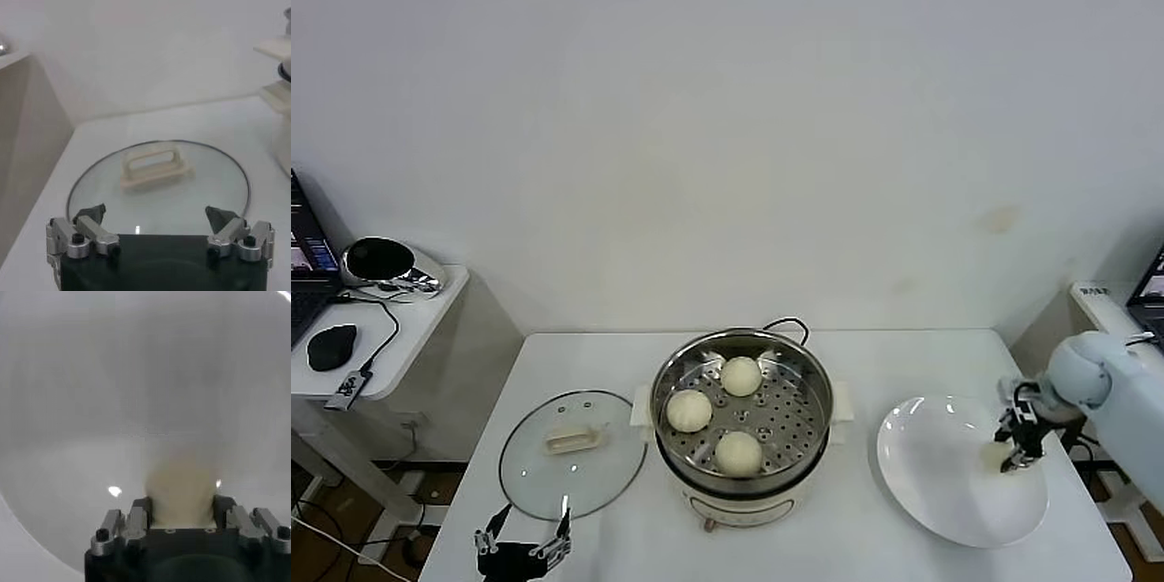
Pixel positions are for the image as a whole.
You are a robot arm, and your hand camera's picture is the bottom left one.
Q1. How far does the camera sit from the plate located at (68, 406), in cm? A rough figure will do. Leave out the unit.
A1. 24

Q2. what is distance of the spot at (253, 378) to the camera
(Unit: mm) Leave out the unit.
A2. 240

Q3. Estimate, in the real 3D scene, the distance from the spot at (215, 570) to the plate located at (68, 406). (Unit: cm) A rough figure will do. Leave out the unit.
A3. 18

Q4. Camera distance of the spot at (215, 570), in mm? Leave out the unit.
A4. 124

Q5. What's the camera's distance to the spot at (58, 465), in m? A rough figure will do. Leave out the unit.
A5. 0.25

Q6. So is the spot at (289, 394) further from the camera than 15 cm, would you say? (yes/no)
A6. Yes.

